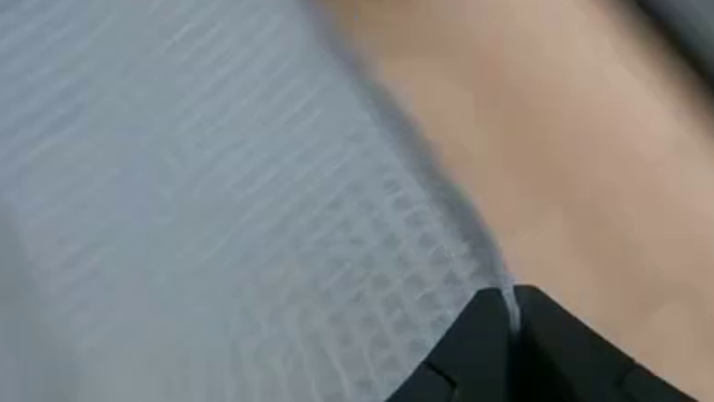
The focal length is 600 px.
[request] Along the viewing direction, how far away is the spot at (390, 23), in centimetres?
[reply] 33.3
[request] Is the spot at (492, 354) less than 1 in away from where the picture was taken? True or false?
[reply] False.
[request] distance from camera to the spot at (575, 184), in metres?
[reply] 0.309
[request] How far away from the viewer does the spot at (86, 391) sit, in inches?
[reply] 8.0
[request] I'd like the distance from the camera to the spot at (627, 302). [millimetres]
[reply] 278
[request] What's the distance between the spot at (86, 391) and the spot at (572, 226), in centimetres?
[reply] 21.9
